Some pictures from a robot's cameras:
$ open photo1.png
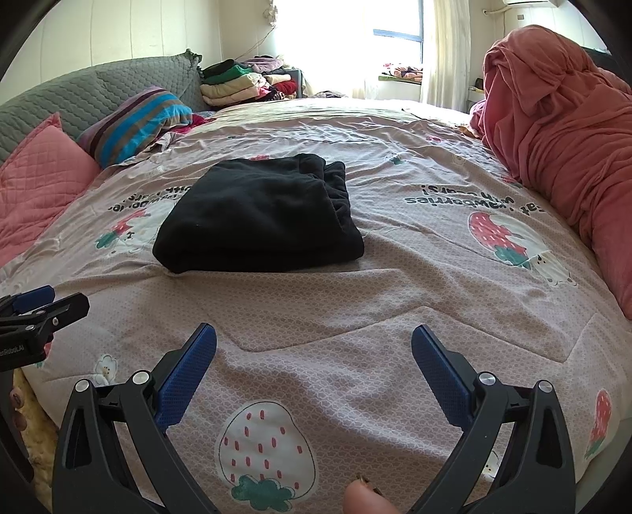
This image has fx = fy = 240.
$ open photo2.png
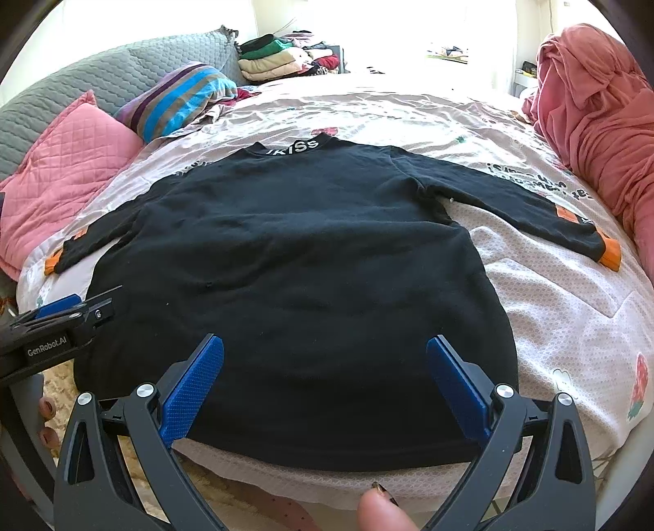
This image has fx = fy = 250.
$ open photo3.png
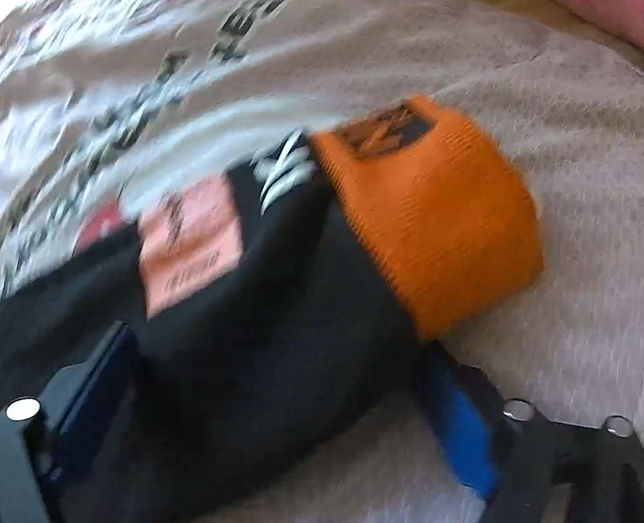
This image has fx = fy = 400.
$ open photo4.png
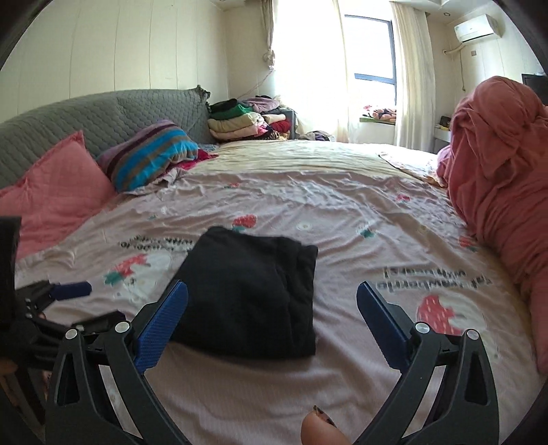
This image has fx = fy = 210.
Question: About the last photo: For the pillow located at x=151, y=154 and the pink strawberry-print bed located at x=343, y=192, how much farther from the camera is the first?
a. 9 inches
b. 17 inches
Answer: a. 9 inches

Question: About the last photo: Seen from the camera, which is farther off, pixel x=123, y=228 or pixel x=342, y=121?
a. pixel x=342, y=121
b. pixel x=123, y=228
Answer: a. pixel x=342, y=121

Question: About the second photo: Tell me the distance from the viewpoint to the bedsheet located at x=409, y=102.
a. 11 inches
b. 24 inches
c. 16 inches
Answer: b. 24 inches

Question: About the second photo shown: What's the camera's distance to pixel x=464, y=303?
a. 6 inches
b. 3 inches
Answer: a. 6 inches

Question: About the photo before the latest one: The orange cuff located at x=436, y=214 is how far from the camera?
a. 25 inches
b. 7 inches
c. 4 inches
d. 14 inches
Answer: c. 4 inches

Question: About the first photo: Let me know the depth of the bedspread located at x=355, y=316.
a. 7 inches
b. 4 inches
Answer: a. 7 inches

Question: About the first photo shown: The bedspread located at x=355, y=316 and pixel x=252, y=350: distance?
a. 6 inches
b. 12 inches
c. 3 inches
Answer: c. 3 inches

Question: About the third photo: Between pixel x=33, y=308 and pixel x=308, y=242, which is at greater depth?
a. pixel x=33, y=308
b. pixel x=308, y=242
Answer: a. pixel x=33, y=308

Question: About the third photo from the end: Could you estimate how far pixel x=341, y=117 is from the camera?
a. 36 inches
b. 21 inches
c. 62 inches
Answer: b. 21 inches

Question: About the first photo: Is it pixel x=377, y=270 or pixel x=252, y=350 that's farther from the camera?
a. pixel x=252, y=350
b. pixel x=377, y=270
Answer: b. pixel x=377, y=270

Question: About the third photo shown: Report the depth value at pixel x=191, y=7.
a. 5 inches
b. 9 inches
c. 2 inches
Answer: b. 9 inches

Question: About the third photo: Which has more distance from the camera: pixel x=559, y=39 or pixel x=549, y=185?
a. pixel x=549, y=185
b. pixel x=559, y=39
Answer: b. pixel x=559, y=39

